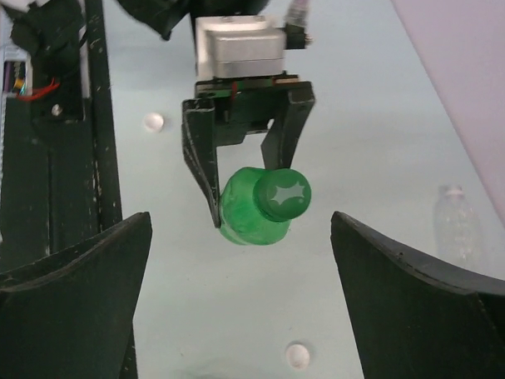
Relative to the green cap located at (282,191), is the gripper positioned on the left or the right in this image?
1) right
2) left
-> 2
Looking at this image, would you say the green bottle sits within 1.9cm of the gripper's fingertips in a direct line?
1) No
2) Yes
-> 1
